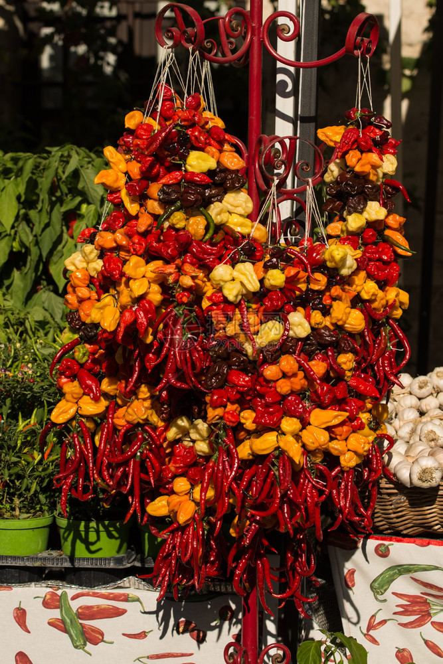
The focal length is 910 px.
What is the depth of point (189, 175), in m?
1.243
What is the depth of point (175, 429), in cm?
134.5
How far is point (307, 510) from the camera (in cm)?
133.2
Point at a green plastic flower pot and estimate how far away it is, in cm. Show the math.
Pixel: (93, 538)
Opposite edges: (60, 536), (128, 539)
Apparent span = √((128 − 60)² + (539 − 536)²) = 68 px
True span ≈ 11.5 cm
Distance = focal length × true span ÷ apparent span = 910 × 11.5 ÷ 68 = 153.9 cm
